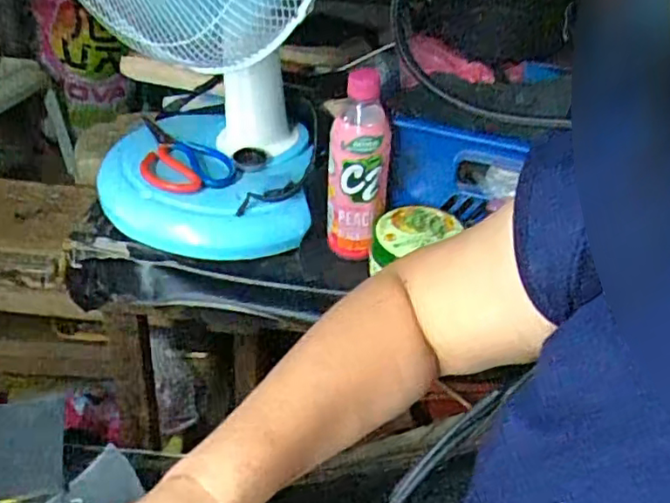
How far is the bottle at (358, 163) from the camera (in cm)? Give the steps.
Opposite edges: (366, 66), (351, 260)
Real size parallel to the image plane: about 19.8 cm
Size in the image = sqrt((366 - 351)^2 + (260 - 66)^2) = 195 px
Focal length: about 620 px
Distance = focal length * real size / size in the image = 620 * 19.8 / 195 = 63.0 cm
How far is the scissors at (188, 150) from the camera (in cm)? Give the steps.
Opposite edges: (145, 125), (240, 172)
Real size parallel to the image plane: about 12.5 cm
Size in the image = sqrt((240 - 145)^2 + (172 - 125)^2) = 106 px
Distance = focal length * real size / size in the image = 620 * 12.5 / 106 = 73.1 cm
